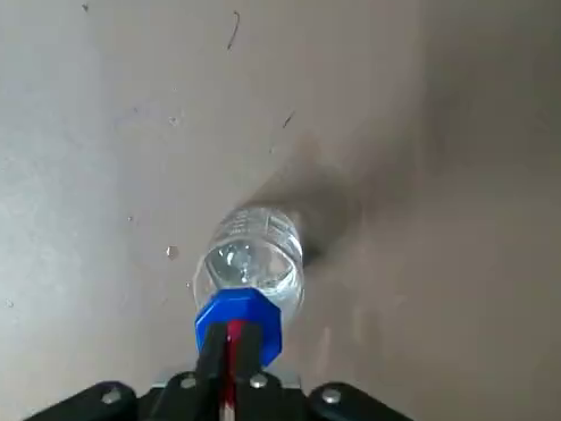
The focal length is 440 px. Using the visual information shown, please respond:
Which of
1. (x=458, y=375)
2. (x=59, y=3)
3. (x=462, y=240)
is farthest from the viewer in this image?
(x=458, y=375)

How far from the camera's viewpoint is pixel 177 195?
0.885 feet

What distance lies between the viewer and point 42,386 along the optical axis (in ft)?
1.012

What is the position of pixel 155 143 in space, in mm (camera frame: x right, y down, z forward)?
(-76, -41, 261)

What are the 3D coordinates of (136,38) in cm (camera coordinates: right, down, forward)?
(-8.3, -9.9, 24.4)

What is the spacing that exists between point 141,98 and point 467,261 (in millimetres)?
224

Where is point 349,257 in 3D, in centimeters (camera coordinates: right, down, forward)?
(4.3, 2.9, 28.1)

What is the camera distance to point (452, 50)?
0.810ft

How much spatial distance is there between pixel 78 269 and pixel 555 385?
327mm

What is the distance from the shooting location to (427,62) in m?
0.249

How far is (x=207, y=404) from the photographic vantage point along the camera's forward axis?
0.107 meters

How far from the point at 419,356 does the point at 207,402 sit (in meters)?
0.229

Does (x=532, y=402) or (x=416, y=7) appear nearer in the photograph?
(x=416, y=7)

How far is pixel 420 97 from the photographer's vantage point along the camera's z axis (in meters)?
0.254

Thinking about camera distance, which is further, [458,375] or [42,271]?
[458,375]

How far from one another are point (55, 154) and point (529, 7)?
0.287 meters

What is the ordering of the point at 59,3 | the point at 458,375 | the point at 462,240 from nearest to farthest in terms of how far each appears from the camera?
the point at 59,3
the point at 462,240
the point at 458,375

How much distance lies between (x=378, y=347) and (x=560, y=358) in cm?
11.9

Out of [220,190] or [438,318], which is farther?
[438,318]

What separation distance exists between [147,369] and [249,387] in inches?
8.84

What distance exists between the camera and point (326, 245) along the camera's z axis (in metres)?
0.279

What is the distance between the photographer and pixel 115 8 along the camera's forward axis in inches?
9.44

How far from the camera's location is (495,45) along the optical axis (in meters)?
0.247
